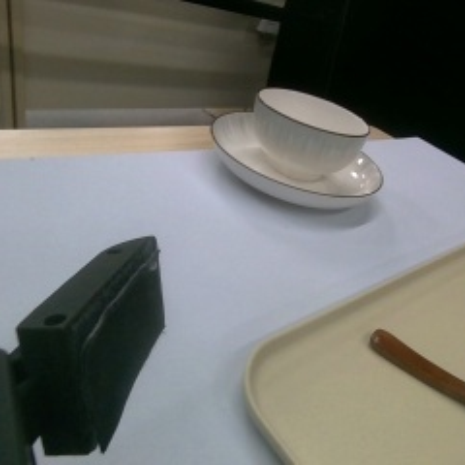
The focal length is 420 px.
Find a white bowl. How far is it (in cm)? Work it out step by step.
Location: (310, 132)
Endpoints: (256, 121), (357, 155)
Size in the image = sqrt((357 - 256)^2 + (155 - 121)^2) = 107 px
True size ≈ 9.9 cm
Distance = focal length * true size / size in the image = 420 * 9.9 / 107 = 38.9 cm
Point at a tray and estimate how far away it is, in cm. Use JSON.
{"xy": [343, 411], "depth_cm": 21.1}
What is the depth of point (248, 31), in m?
1.842
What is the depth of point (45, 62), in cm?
131.2
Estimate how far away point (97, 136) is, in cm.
43.4
